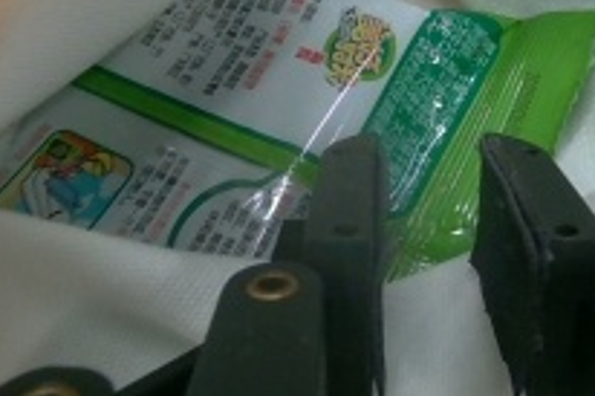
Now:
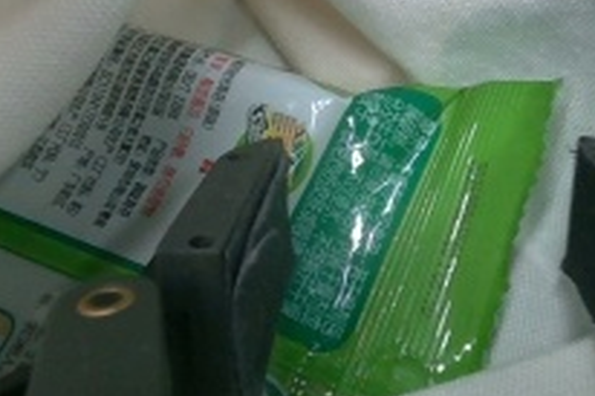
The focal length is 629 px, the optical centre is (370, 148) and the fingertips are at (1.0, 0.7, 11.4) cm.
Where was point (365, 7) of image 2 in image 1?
out of view
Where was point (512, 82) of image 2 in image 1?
[564, 12]
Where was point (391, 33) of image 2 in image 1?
out of view
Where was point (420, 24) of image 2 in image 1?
out of view
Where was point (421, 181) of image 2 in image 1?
[480, 90]
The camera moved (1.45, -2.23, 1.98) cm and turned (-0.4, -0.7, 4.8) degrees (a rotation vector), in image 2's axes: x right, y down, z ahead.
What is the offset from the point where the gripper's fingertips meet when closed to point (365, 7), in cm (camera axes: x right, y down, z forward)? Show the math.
In image 1: out of view, so can't triangulate
Depth by eye ≈ 12.3 cm
Right of the camera = (x − centre x) × depth / focal length = (365 − 370) × 12.3 / 629 = -0.1 cm
Down from the camera = (y − centre y) × depth / focal length = (7 − 148) × 12.3 / 629 = -2.8 cm
Offset = (right, down, depth) − fingertips = (-0.1, -2.8, 12.3) − (1.0, 0.7, 11.4) = (-1.1, -3.5, 0.9) cm
Would the fingertips close on that exact spot? no
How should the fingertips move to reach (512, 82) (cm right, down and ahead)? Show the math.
In image 1: (564, 12)
Lens distortion: small
Corrected for the turn = (564, 12) rotated by (0.4, 0.7, -4.8) degrees = (560, -9)
Parallax in y = -9 − 82 = -91 px
Pixels from centre = -9 − 148 = -157 px
Depth = (focal length × move down − pixels from centre × move ahead) / parallax = (629 × (-2.23) − (-157) × 1.98) / (-91) = (-1402.67 − (-310.86)) / (-91) = -1091.81 / (-91) = 12.0 cm
Right of the camera = (x − centre x) × depth / focal length = (512 − 370) × 12.0 / 629 = 2.7 cm
Down from the camera = (y − centre y) × depth / focal length = (82 − 148) × 12.0 / 629 = -1.3 cm
Offset = (right, down, depth) − fingertips = (2.7, -1.3, 12.0) − (1.0, 0.7, 11.4) = (1.7, -2.0, 0.6) cm
Would the fingertips close on that exact spot? maybe
